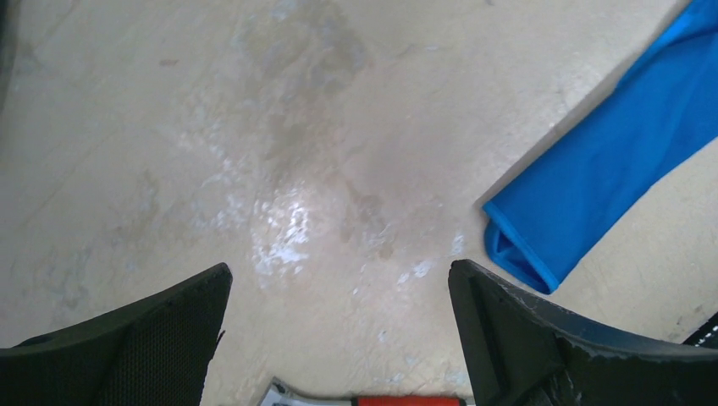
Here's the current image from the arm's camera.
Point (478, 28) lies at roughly 27.1 centimeters from the camera.
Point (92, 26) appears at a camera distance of 25.2 centimeters.
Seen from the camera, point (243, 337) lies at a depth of 32.0 centimeters.
